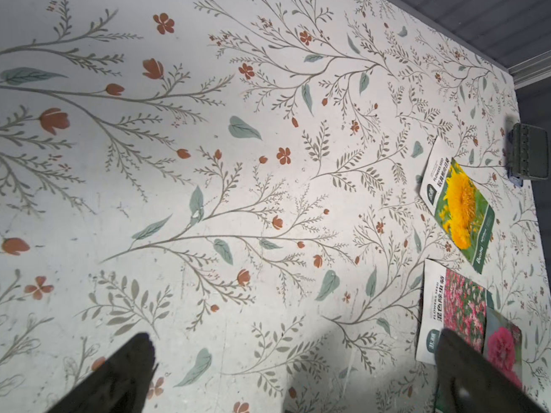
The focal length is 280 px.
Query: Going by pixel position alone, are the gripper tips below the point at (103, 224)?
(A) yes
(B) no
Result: (A) yes
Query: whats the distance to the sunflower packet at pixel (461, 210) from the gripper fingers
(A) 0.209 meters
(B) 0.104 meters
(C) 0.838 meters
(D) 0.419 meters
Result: (D) 0.419 meters
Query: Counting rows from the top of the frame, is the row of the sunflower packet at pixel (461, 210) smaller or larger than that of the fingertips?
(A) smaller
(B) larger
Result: (A) smaller
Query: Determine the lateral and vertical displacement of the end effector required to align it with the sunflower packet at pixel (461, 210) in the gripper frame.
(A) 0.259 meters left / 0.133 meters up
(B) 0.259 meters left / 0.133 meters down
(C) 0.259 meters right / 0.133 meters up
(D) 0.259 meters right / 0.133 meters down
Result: (D) 0.259 meters right / 0.133 meters down
